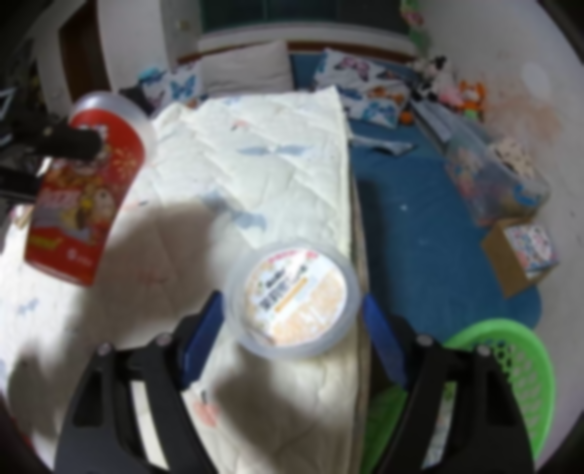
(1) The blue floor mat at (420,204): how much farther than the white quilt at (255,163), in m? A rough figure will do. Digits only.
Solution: 0.40
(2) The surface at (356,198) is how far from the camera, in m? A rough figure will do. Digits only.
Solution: 0.23
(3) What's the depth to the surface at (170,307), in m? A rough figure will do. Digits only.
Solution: 0.14
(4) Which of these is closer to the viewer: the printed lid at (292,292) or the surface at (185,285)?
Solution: printed lid at (292,292)
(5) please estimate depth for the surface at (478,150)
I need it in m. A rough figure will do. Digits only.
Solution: 0.51
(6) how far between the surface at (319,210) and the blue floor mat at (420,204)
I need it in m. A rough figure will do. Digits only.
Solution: 0.60
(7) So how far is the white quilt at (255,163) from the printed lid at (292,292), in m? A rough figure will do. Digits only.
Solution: 0.17
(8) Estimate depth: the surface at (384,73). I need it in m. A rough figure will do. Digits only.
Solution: 1.01
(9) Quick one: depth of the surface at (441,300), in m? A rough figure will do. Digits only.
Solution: 0.44
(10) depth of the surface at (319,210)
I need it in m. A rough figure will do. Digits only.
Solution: 0.19
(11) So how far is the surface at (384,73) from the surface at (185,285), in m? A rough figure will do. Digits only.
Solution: 1.47
